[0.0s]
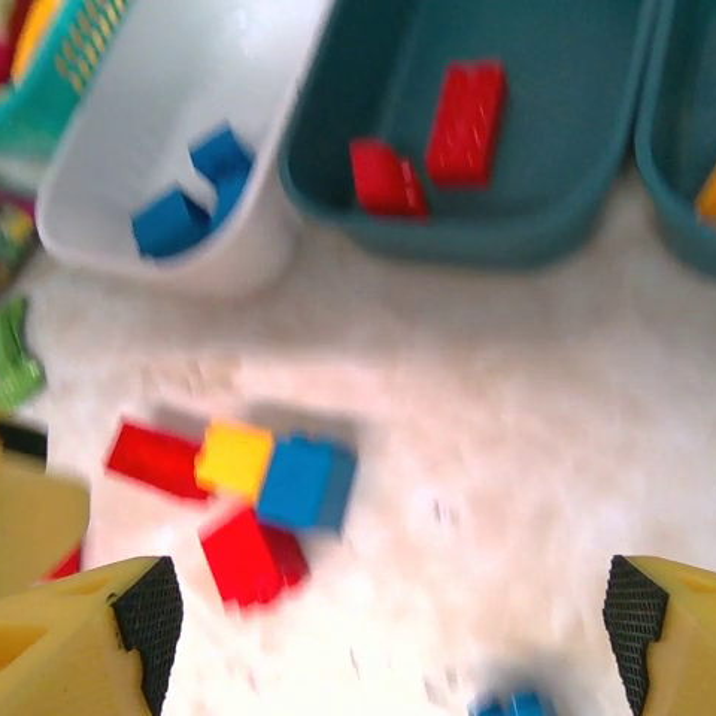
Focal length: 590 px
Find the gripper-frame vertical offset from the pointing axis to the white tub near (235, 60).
Move 8.7cm up.
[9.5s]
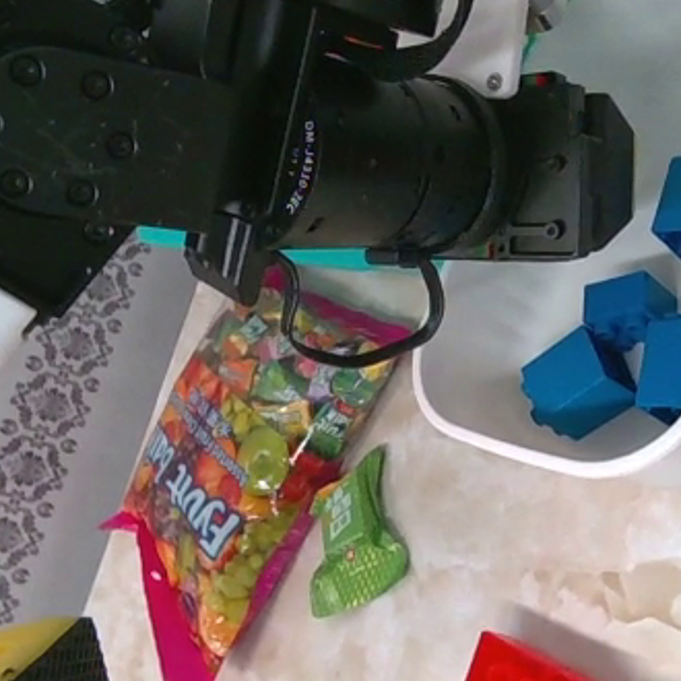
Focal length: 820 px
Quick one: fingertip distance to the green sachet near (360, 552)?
Close to 37.1cm.
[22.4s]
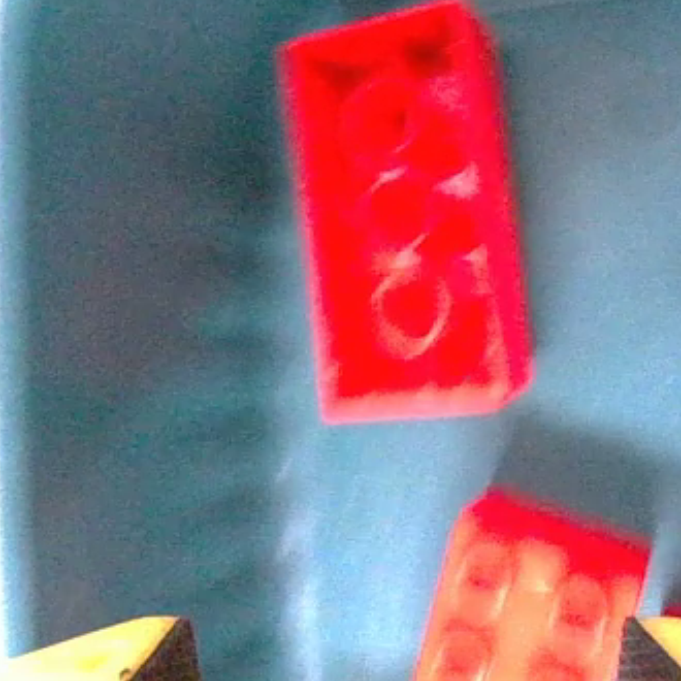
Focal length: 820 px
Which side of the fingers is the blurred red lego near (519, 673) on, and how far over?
About 1.8cm right.
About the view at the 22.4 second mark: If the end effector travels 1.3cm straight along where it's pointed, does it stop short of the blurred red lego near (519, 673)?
Yes.
